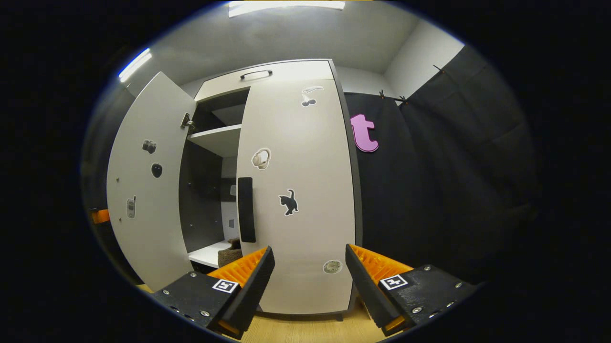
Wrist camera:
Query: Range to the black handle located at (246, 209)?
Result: 10.7 inches.
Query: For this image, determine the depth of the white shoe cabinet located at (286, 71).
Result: 15.2 inches.
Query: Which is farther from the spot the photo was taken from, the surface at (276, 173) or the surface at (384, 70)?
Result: The surface at (384, 70).
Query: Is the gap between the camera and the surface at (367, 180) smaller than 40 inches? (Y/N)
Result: Y.
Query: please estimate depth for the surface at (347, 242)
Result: 10.8 inches.
